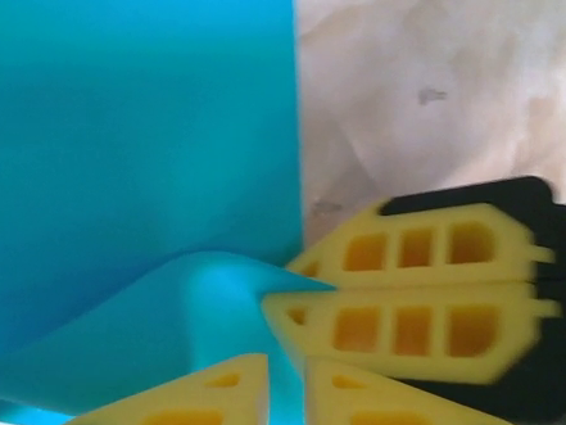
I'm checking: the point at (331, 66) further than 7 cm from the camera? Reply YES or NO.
YES
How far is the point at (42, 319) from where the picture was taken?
Somewhere near 9.4 cm.
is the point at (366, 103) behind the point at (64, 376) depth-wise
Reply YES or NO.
YES
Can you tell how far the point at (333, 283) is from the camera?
About 11.0 cm.
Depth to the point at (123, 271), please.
That's 10.2 cm.
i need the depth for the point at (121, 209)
It's roughly 9.8 cm from the lens.
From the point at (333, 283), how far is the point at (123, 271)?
About 4.4 cm apart.
